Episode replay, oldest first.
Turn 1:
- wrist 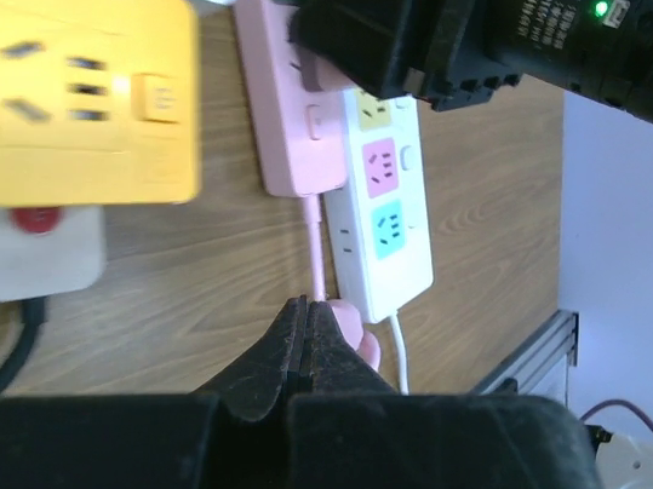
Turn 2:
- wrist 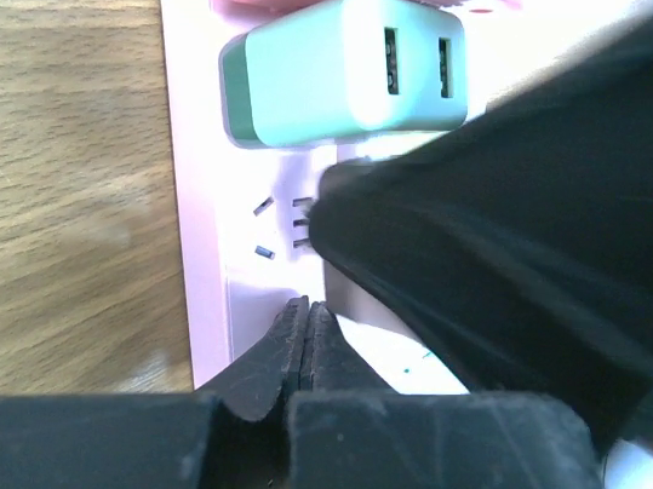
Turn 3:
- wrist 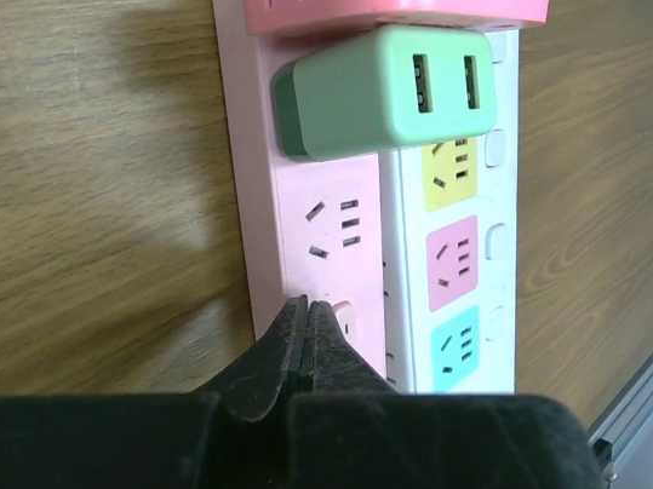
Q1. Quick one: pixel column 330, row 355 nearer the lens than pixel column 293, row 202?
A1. yes

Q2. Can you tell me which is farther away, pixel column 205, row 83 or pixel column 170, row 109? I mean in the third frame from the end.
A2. pixel column 205, row 83

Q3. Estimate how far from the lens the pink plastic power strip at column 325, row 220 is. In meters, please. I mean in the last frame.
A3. ~0.152 metres

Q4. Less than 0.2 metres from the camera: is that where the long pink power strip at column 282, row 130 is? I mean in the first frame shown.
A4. no

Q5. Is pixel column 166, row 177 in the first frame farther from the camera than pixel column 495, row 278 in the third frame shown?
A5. no

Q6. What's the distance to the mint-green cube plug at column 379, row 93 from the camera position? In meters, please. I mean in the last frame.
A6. ~0.100 metres

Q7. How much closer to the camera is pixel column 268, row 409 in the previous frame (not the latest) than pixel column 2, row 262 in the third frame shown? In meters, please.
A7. 0.055 metres

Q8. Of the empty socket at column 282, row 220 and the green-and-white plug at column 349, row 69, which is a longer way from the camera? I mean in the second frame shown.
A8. the empty socket

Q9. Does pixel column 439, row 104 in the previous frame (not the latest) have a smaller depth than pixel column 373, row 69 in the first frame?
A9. yes

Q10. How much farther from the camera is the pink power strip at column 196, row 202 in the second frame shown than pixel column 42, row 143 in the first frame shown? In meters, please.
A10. 0.020 metres

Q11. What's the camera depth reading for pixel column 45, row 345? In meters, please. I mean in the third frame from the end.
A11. ~0.198 metres

